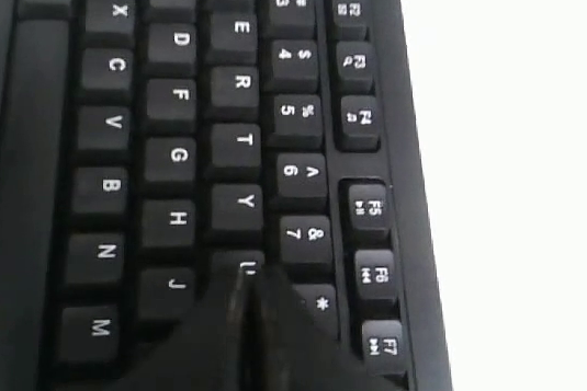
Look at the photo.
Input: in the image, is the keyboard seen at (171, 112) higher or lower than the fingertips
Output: In the image, the keyboard seen at (171, 112) appears higher than the fingertips.
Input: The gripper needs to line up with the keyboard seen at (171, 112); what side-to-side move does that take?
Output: About 2.2 centimeters to the left, I think.
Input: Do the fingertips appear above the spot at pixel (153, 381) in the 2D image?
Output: Yes.
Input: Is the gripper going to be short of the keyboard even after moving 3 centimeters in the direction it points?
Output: Yes.
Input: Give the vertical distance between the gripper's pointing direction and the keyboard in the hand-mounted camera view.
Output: 3.7 centimeters up relative to the gripper axis.
